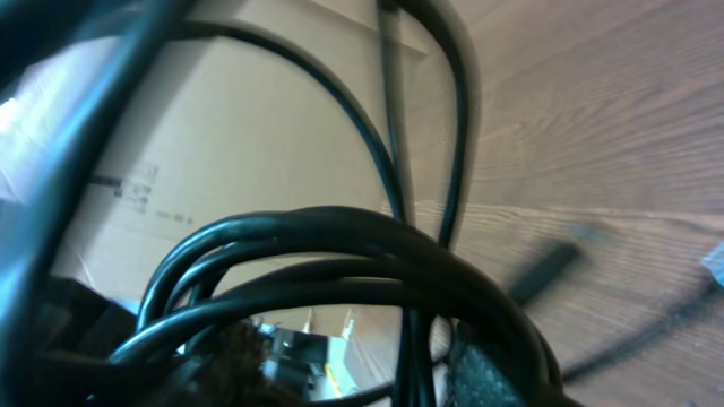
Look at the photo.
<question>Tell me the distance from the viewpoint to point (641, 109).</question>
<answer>About 352 millimetres from the camera.</answer>
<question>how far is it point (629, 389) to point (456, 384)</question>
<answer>Close to 308 millimetres.</answer>
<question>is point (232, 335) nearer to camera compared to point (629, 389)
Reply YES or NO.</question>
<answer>YES.</answer>
